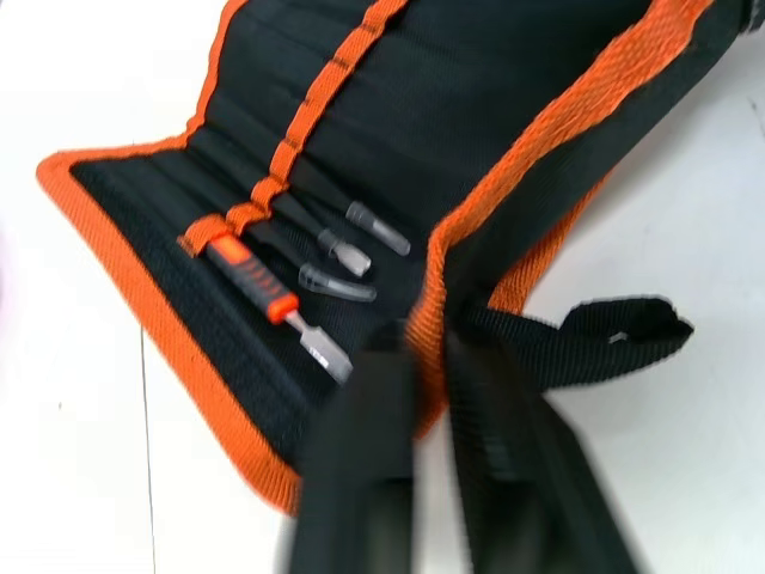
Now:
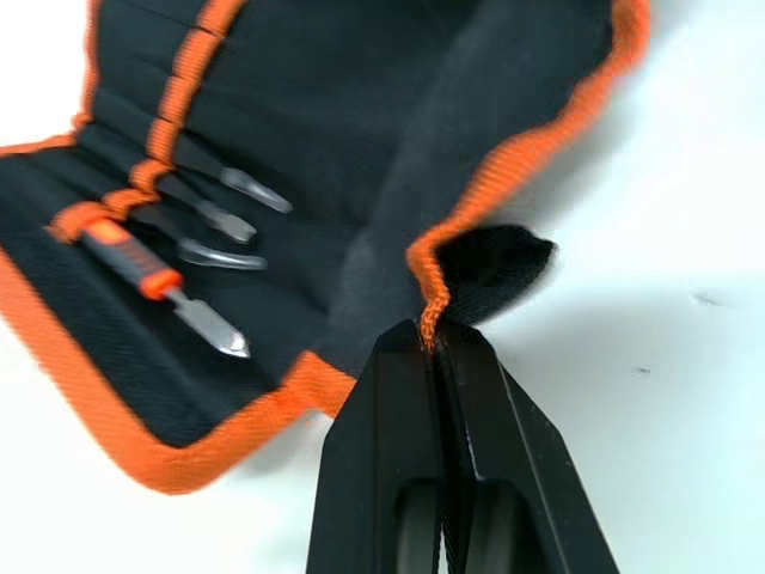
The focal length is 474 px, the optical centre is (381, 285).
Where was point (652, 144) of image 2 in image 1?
out of view
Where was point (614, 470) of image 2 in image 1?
out of view
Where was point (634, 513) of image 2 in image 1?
out of view
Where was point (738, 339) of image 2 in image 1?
out of view
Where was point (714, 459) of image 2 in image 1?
out of view
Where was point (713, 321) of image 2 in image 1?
out of view
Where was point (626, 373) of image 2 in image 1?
out of view
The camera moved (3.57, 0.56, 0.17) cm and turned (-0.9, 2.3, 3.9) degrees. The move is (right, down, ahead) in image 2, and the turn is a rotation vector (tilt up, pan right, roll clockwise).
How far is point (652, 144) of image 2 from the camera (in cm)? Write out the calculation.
Match in image 1: out of view, so can't triangulate
Depth by eye ≈ 9.3 cm
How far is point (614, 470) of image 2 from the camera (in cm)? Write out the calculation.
Match in image 1: out of view, so can't triangulate
Depth by eye ≈ 8.8 cm
